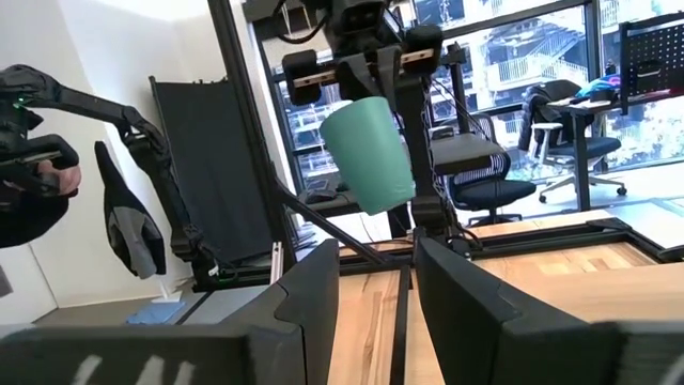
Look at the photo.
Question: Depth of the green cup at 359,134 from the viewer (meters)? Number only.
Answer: 0.33

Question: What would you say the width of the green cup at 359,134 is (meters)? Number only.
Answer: 0.07

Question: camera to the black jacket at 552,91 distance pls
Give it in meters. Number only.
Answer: 3.10

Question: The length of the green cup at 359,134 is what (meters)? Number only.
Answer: 0.11

